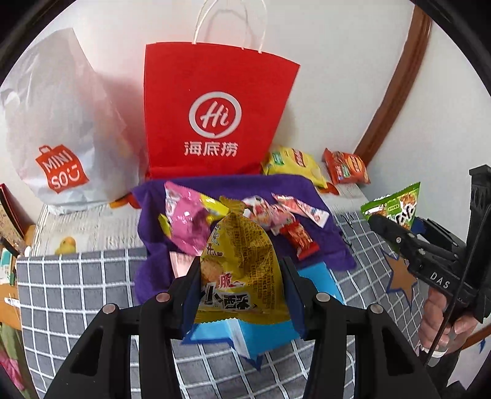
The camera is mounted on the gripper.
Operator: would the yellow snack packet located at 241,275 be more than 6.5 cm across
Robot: Nope
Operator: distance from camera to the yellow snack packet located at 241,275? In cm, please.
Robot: 9.2 cm
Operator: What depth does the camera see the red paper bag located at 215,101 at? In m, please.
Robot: 0.249 m
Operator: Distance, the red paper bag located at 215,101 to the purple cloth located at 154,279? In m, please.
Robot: 0.265 m
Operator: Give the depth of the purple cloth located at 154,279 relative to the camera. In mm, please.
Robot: 212 mm
